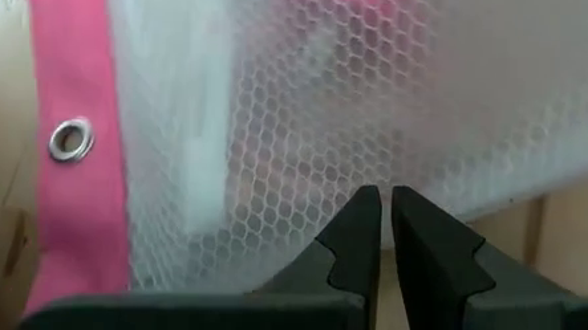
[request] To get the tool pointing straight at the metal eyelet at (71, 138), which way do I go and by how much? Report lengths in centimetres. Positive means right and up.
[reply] [-9.1, +1.1]
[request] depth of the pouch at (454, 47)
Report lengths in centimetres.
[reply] 10.8
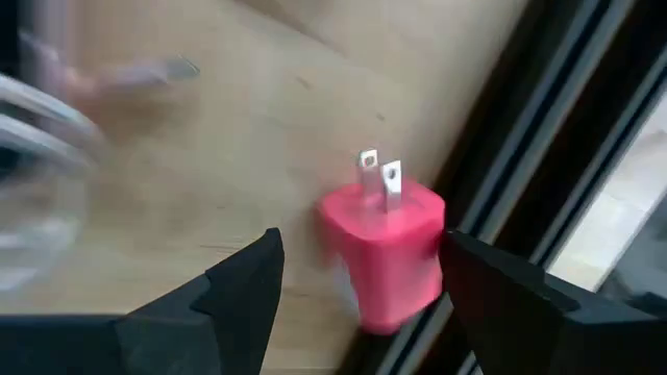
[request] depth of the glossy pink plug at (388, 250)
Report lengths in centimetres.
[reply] 9.8
